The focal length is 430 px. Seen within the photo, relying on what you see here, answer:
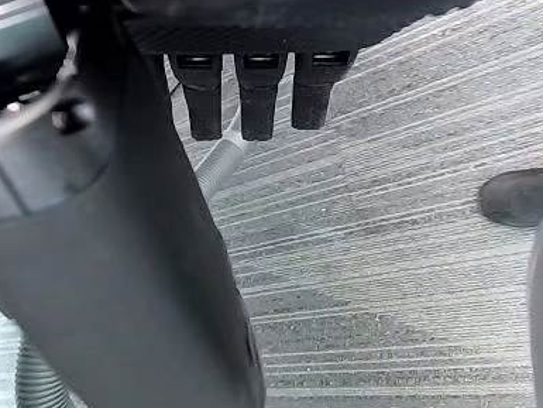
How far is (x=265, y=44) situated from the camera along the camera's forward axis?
0.283 ft

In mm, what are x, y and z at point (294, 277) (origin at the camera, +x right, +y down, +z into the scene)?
(34, 119, 706)

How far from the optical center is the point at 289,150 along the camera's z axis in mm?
698

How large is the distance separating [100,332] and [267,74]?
3.56 inches

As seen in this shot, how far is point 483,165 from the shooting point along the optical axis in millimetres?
577

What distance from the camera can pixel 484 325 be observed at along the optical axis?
1.940ft

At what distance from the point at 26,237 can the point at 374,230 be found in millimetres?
624

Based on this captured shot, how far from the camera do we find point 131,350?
0.06 m

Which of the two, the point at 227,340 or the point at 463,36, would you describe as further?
the point at 463,36

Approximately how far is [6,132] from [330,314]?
0.67 metres

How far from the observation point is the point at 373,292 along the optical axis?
65.1 cm

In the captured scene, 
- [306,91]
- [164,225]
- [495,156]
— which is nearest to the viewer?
[164,225]

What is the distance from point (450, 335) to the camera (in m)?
0.61

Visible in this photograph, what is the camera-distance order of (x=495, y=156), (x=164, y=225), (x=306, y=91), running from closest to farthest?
(x=164, y=225), (x=306, y=91), (x=495, y=156)

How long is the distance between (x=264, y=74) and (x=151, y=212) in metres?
0.08

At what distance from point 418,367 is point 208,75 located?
2.012 ft

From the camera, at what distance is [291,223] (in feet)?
2.31

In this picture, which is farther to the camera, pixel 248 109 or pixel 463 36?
pixel 463 36

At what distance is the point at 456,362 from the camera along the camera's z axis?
610 millimetres

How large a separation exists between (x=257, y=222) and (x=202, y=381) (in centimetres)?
66.1

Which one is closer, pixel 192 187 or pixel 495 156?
pixel 192 187

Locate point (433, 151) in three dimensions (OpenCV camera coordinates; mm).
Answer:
(217, -71, 601)

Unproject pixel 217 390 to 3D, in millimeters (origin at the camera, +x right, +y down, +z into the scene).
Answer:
(-9, 31, 74)
